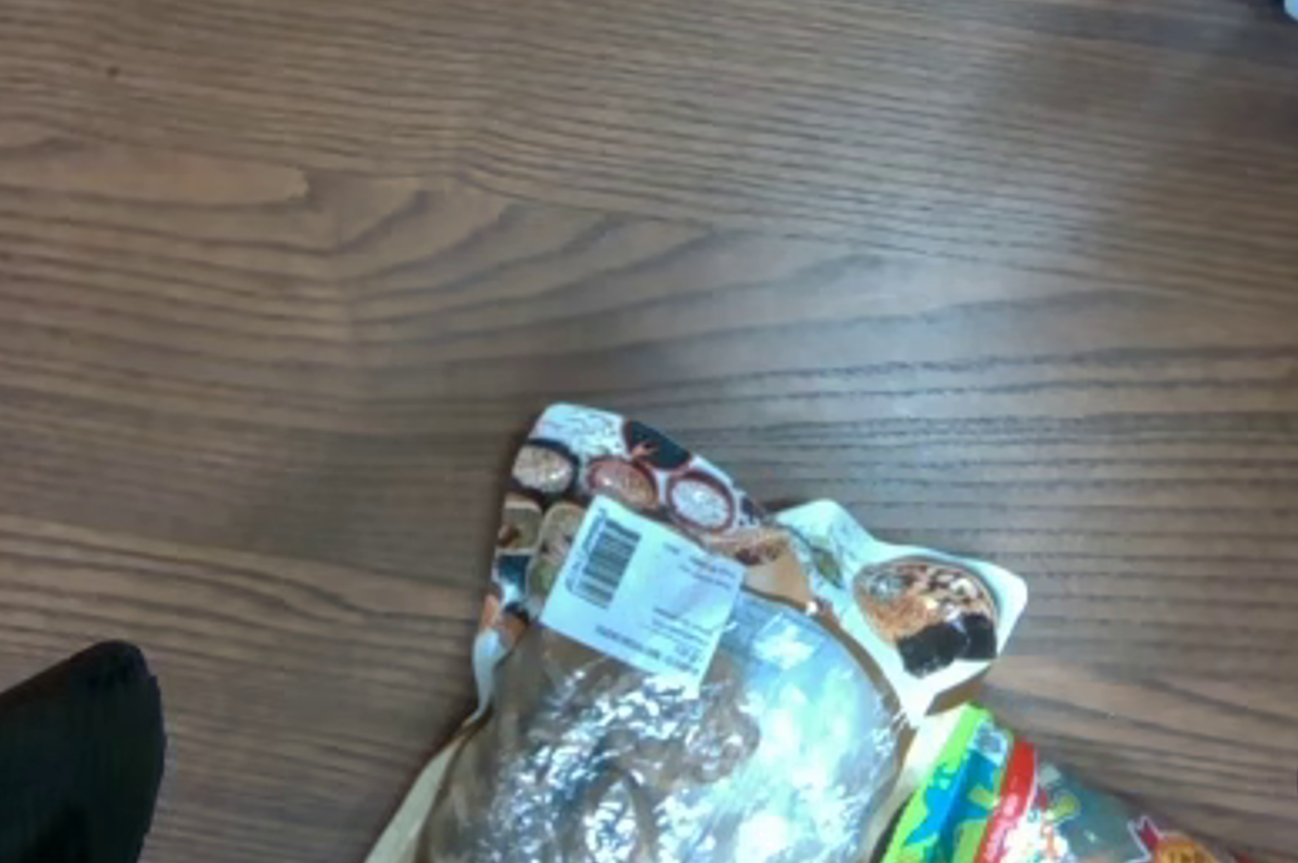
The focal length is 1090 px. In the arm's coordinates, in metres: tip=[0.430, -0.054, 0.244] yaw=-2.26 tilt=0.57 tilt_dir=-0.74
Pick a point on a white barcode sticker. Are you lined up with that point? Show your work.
White barcode sticker: pixel (640, 600)
Where the gripper would land: (691, 525)
Gap right in the picture ≈ -0.013 m
Gap up in the picture ≈ -0.021 m
Picture right, in the arm's axes = (cos(yaw), sin(yaw)) = (cos(-2.26), sin(-2.26)) = (-0.636, -0.772)
Picture up, in the arm's axes = (-sin(yaw), cos(yaw)) = (0.772, -0.636)
Move = gap right × picture right + gap up × picture up = -0.013 × (-0.636, -0.772) + (-0.021) × (0.772, -0.636) = (-0.008, 0.023) m
New position = tip + move = (0.430, -0.054) + (-0.008, 0.023) = (0.422, -0.031) m
Length of the move = √((-0.008)² + 0.023²) = 0.024 m
Lined up (within 0.02 m)? 0.024 ≥ 0.02, so no
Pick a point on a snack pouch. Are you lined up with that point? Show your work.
Snack pouch: pixel (730, 653)
Where the gripper would land: (691, 525)
Gap right in the picture ≈ 0.011 m
Gap up in the picture ≈ -0.036 m
Picture right, in the arm's axes = (cos(yaw), sin(yaw)) = (cos(-2.26), sin(-2.26)) = (-0.636, -0.772)
Picture up, in the arm's axes = (-sin(yaw), cos(yaw)) = (0.772, -0.636)
Move = gap right × picture right + gap up × picture up = 0.011 × (-0.636, -0.772) + (-0.036) × (0.772, -0.636) = (-0.035, 0.014) m
New position = tip + move = (0.430, -0.054) + (-0.035, 0.014) = (0.395, -0.040) m
Length of the move = √((-0.035)² + 0.014²) = 0.038 m
Lined up (within 0.02 m)? 0.038 ≥ 0.02, so no
